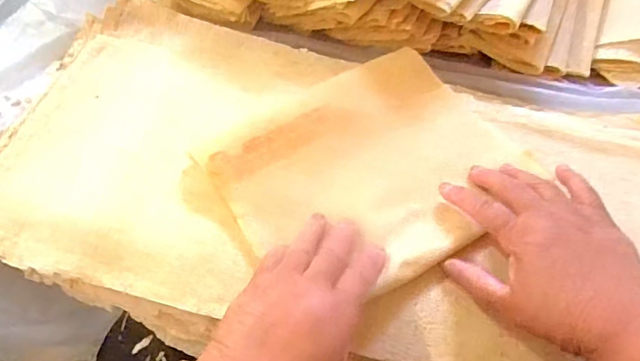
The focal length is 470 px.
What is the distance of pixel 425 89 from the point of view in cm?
46.3

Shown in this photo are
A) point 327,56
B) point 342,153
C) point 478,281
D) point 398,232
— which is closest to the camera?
point 478,281

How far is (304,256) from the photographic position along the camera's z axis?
0.340 m

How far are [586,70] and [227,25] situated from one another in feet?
1.338

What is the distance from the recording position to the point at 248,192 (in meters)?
0.397

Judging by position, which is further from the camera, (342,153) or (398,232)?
(342,153)

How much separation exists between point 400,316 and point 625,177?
25.5 cm

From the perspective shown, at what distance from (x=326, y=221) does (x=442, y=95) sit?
181mm

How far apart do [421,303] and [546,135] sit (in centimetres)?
21.6

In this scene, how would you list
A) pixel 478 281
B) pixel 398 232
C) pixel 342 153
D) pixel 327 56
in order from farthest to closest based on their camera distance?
pixel 327 56 > pixel 342 153 > pixel 398 232 > pixel 478 281

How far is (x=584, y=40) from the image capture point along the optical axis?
554 millimetres

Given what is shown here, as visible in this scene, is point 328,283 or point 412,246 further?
point 412,246

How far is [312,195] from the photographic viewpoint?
400mm

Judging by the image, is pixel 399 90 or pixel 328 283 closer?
pixel 328 283

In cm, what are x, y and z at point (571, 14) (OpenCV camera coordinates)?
(30.4, -20.1, 57.0)

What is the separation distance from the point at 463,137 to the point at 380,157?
81mm

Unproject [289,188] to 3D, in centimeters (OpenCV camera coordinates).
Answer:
(-2.6, 0.7, 40.3)

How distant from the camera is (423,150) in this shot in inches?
16.77

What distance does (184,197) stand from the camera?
0.403 metres

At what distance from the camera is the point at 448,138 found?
1.419ft

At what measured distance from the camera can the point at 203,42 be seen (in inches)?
21.14

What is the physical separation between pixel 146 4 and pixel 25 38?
0.155 meters

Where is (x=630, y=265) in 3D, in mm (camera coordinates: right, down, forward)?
(205, 56, 311)
